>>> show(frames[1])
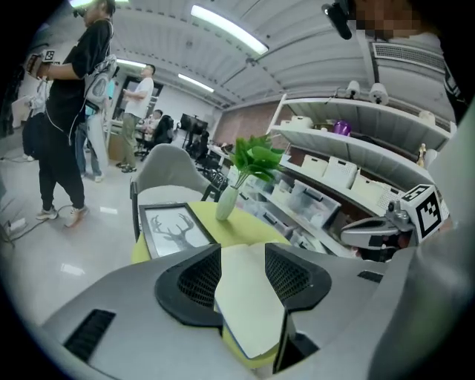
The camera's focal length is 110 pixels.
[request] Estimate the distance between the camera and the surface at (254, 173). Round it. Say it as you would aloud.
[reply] Ten inches
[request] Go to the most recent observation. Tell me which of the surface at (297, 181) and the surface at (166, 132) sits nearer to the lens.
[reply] The surface at (297, 181)
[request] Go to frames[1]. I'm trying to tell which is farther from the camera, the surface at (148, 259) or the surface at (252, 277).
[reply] The surface at (252, 277)
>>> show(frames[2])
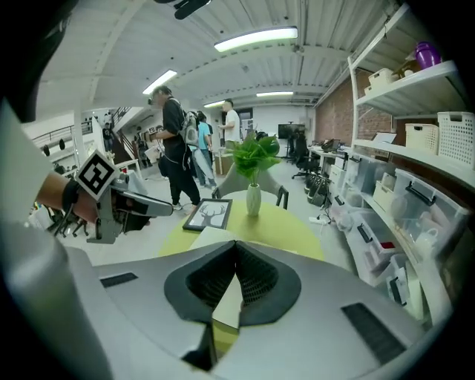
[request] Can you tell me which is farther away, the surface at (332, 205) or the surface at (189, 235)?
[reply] The surface at (332, 205)
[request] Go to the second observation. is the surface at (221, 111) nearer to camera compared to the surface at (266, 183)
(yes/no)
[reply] No
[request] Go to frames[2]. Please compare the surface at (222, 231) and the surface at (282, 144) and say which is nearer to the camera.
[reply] The surface at (222, 231)
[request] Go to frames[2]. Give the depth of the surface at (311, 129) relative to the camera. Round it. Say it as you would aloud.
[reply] One hundred sixty inches
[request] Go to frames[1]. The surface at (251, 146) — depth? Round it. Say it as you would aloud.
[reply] Eleven inches
